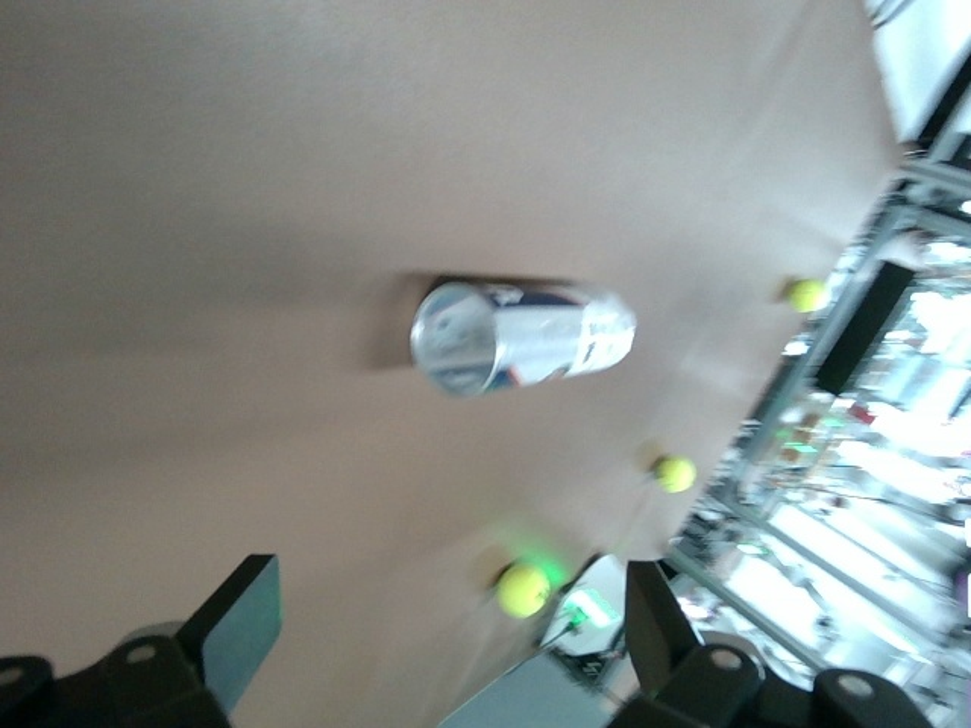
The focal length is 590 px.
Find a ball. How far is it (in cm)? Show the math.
Pixel: (524, 587)
Edge pixels: (504, 608), (542, 571)
Size in the image = √((542 − 504)² + (608 − 571)²) = 53 px
Actual size ≈ 7.0 cm
Depth = focal length × actual size ÷ size in the image = 590 × 7.0 ÷ 53 = 77.9 cm
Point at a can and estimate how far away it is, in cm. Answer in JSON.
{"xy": [483, 337], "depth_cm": 38.4}
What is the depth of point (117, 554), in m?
0.329
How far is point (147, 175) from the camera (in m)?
0.245
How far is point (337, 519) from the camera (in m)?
0.463
